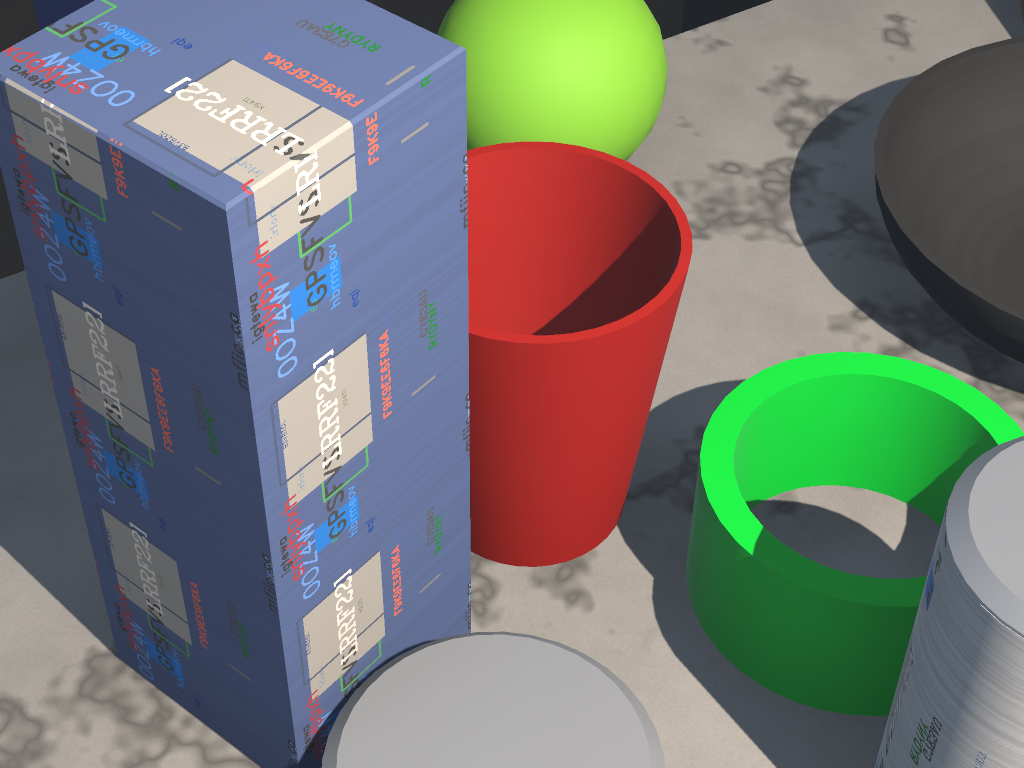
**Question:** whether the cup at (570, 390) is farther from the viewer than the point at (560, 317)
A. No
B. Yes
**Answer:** A.

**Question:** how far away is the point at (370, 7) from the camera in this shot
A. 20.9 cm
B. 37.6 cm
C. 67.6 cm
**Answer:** B.

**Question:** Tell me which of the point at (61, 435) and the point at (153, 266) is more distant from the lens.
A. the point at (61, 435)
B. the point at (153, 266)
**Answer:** A.

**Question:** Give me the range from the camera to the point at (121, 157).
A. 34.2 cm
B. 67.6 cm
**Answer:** A.

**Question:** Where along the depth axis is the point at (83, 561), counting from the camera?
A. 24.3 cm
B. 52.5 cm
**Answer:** B.

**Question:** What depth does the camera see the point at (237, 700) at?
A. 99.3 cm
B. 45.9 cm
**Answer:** B.

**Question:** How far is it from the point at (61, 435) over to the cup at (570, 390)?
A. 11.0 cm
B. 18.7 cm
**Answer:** B.

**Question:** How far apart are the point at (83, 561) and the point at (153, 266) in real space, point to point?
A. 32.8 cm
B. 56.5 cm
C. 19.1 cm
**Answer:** C.

